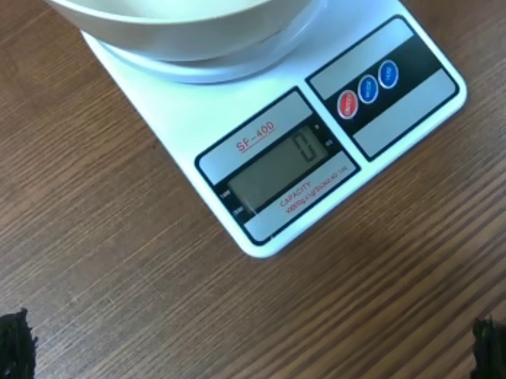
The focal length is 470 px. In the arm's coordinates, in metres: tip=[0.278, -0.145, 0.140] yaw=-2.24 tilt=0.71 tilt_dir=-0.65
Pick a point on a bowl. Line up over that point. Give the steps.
Bowl: at (162, 2)
Where the gripper would land: (265, 318)
Offset right in the image ~ -0.055 m
Offset up in the image ~ 0.157 m
Image right, in the arm's axes = (cos(yaw), sin(yaw)) = (cos(-2.24), sin(-2.24)) = (-0.620, -0.784)
Image up, in the arm's axes = (-sin(yaw), cos(yaw)) = (0.784, -0.620)
Move = offset right * image right + offset up * image up = -0.055 * (-0.620, -0.784) + 0.157 * (0.784, -0.620) = (0.157, -0.054) m
Goal = tip + move = (0.278, -0.145) + (0.157, -0.054) = (0.435, -0.199) m
Distance to move = sqrt(0.157**2 + (-0.054)**2) = 0.166 m
Lined up before moving (within 0.02 m)? 0.166 >= 0.02, so no
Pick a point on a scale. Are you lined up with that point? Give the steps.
Scale: at (287, 160)
Where the gripper would land: (265, 318)
Offset right in the image ~ 0.010 m
Offset up in the image ~ 0.079 m
Image right, in the arm's axes = (cos(yaw), sin(yaw)) = (cos(-2.24), sin(-2.24)) = (-0.620, -0.784)
Image up, in the arm's axes = (-sin(yaw), cos(yaw)) = (0.784, -0.620)
Move = offset right * image right + offset up * image up = 0.010 * (-0.620, -0.784) + 0.079 * (0.784, -0.620) = (0.056, -0.057) m
Goal = tip + move = (0.278, -0.145) + (0.056, -0.057) = (0.334, -0.202) m
Distance to move = sqrt(0.056**2 + (-0.057)**2) = 0.080 m
Lined up (within 0.02 m)? 0.080 >= 0.02, so no
